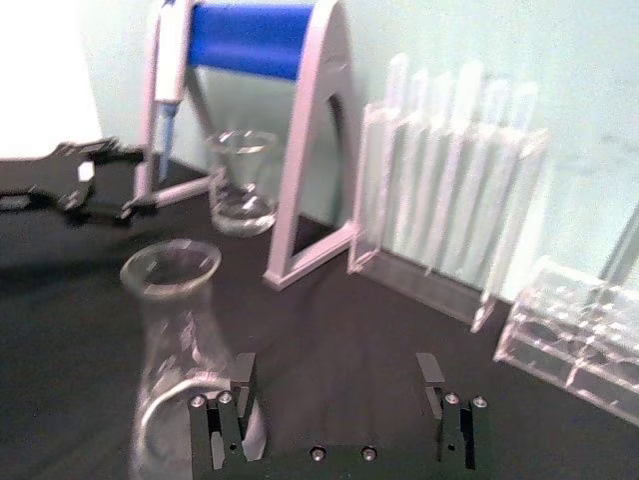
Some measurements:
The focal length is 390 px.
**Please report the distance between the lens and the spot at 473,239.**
0.419 meters

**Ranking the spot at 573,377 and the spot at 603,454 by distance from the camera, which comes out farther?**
The spot at 573,377

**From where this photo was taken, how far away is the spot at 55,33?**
0.854 meters

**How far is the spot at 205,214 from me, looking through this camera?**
0.573 meters

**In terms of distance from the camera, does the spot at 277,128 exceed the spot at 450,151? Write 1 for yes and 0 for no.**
1

